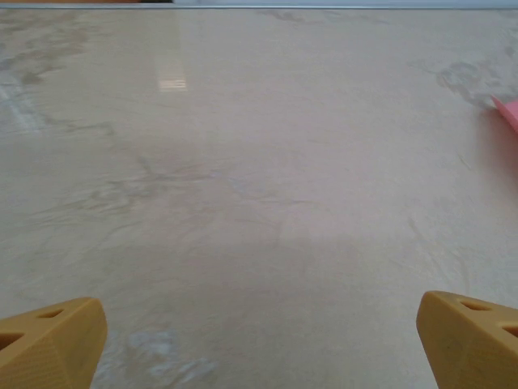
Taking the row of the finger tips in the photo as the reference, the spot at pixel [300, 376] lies below it.
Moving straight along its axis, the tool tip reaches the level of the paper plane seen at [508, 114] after 0.175 m.
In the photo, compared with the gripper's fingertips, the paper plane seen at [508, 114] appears higher.
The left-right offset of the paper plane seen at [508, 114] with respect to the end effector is 0.193 m right.
